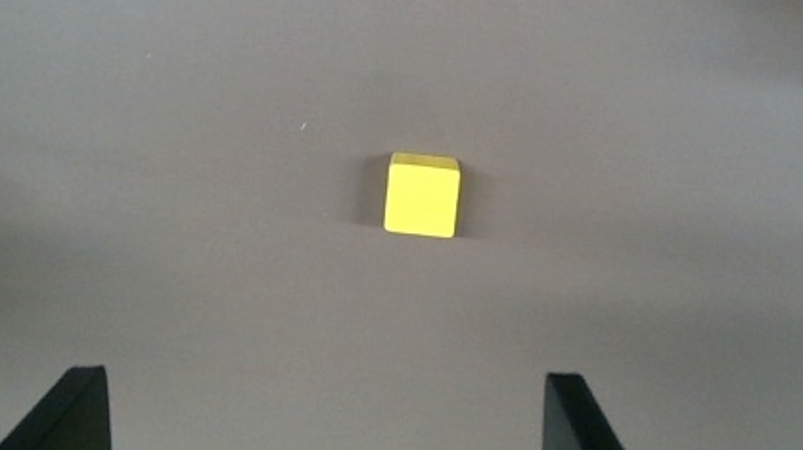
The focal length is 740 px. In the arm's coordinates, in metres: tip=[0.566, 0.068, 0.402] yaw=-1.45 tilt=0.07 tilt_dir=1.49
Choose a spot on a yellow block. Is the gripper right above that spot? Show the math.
Yellow block: at (422, 186)
Where the gripper would land: (401, 145)
Offset right in the image ~ 0.016 m
Offset up in the image ~ -0.022 m
Image right, in the arm's axes = (cos(yaw), sin(yaw)) = (cos(-1.45), sin(-1.45)) = (0.121, -0.993)
Image up, in the arm's axes = (-sin(yaw), cos(yaw)) = (0.993, 0.121)
Move = offset right * image right + offset up * image up = 0.016 * (0.121, -0.993) + (-0.022) * (0.993, 0.121) = (-0.020, -0.019) m
New position = tip + move = (0.566, 0.068) + (-0.020, -0.019) = (0.546, 0.049) m
Distance to move = sqrt((-0.020)**2 + (-0.019)**2) = 0.028 m
Lined up (within 0.02 m)? 0.028 >= 0.02, so no
